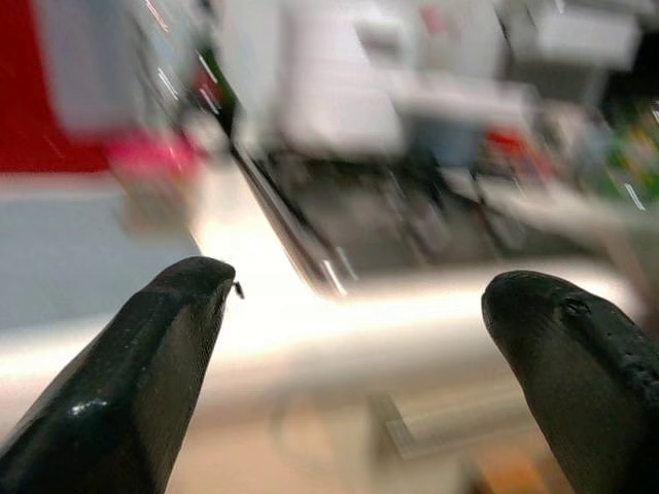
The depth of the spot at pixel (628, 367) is 2.4 in.
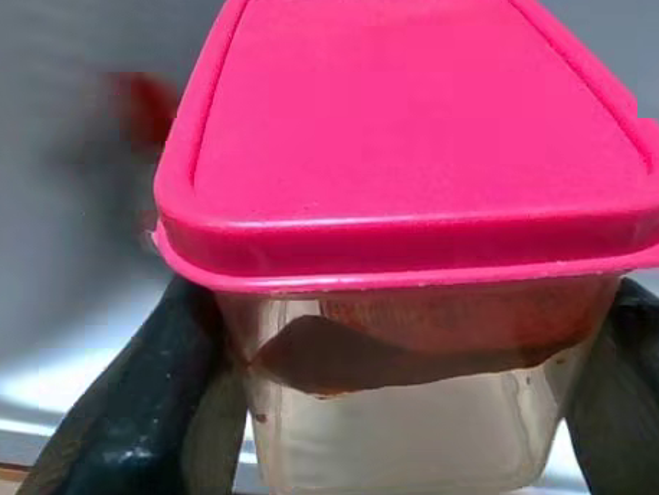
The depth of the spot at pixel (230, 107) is 3.4 in.
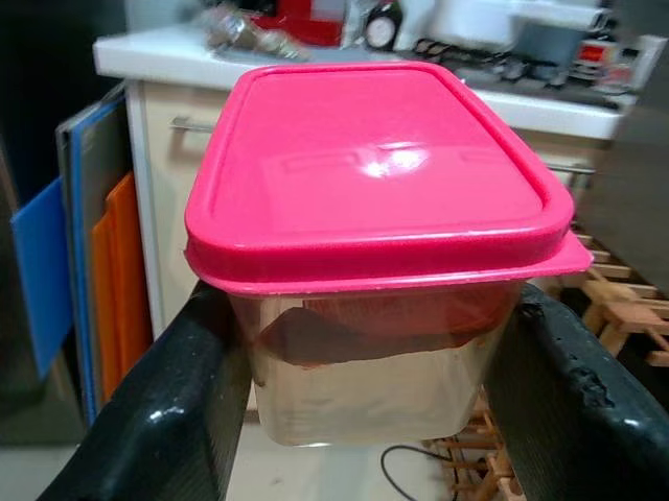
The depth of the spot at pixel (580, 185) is 24.5 in.
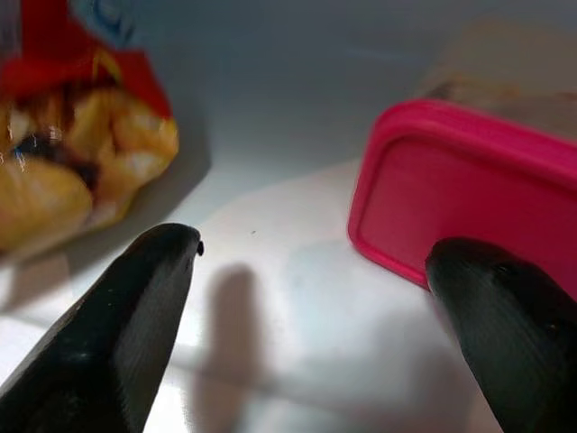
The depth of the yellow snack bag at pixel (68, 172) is 4.3 in.
